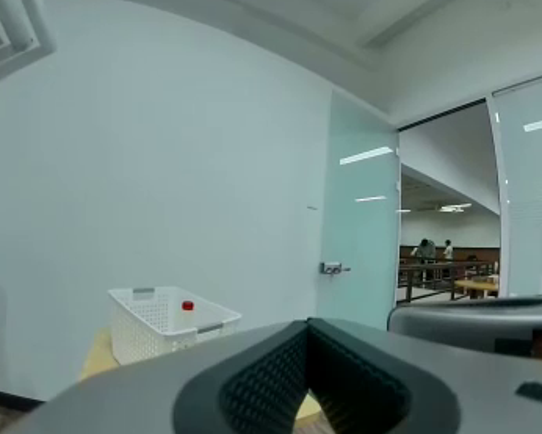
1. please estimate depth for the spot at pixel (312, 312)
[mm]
1609mm
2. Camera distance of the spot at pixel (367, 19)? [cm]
186.8cm
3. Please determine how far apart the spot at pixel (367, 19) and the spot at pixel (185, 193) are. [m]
2.482m
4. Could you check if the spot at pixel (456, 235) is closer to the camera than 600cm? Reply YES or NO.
YES
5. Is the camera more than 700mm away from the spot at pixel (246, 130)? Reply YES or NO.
YES
